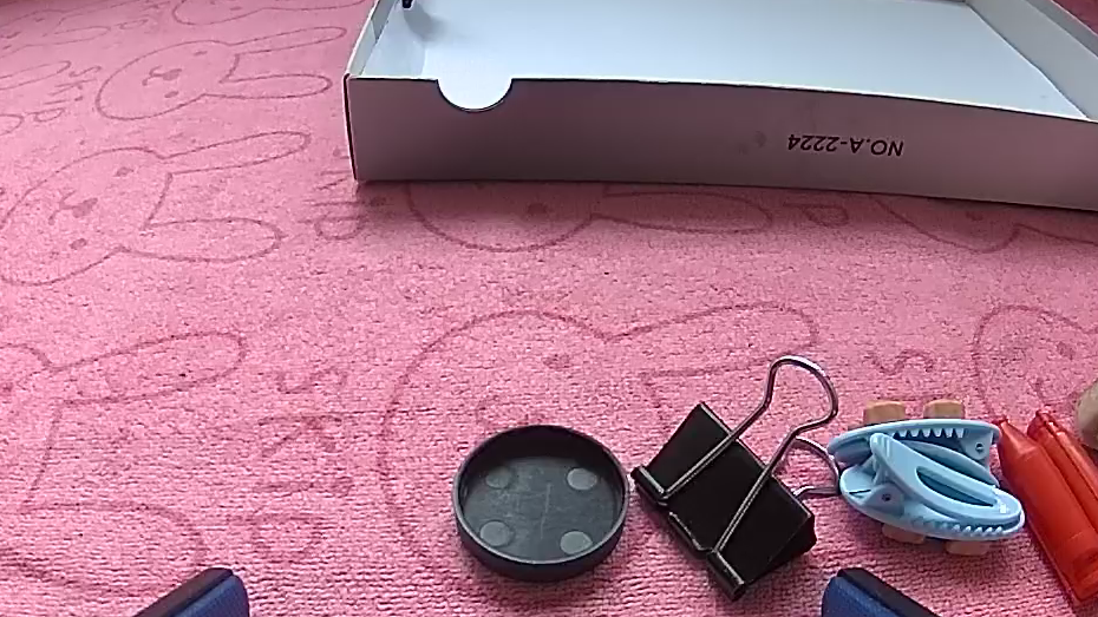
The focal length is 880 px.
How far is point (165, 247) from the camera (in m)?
0.244
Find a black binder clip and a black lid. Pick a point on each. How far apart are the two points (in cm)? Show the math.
Black binder clip: at (725, 496), depth ~ 16.6 cm
Black lid: at (542, 501), depth ~ 17.3 cm
Difference across the image ~ 3.5 cm
Depth difference = 17.3 - 16.6 = 0.7 cm
Straight-line distance = sqrt(difference across the image**2 + depth difference**2) = sqrt(3.5**2 + 0.7**2) = 3.6 cm
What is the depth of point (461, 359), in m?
0.209
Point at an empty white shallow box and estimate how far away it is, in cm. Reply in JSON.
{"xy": [737, 35], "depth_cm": 36.2}
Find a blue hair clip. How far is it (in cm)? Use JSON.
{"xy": [932, 477], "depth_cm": 16.8}
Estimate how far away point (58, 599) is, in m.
0.156
